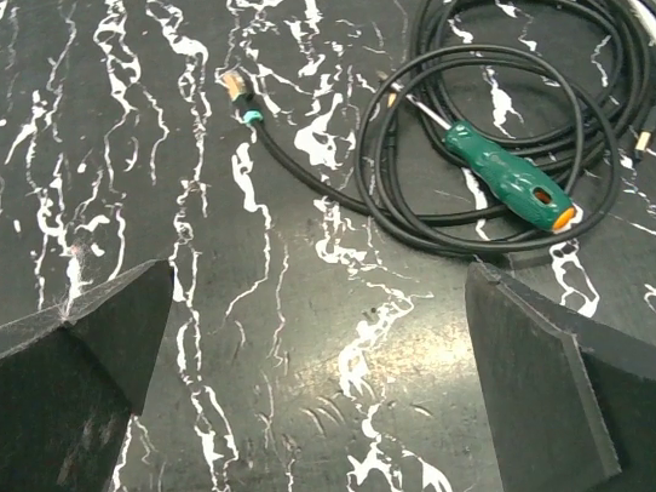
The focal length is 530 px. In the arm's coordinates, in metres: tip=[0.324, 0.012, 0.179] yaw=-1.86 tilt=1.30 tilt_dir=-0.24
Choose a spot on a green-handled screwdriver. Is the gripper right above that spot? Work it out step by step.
Green-handled screwdriver: at (506, 172)
Where the gripper would land: (377, 360)
Offset right in the picture ≈ 0.080 m
Offset up in the picture ≈ 0.095 m
Picture right, in the arm's axes = (cos(yaw), sin(yaw)) = (cos(-1.86), sin(-1.86)) = (-0.285, -0.958)
Picture up, in the arm's axes = (-sin(yaw), cos(yaw)) = (0.958, -0.285)
Move = offset right × picture right + offset up × picture up = 0.080 × (-0.285, -0.958) + 0.095 × (0.958, -0.285) = (0.068, -0.104) m
Target = tip + move = (0.324, 0.012) + (0.068, -0.104) = (0.392, -0.092) m
Length of the move = √(0.068² + (-0.104)²) = 0.124 m
Lined up (within 0.02 m)? 0.124 ≥ 0.02, so no
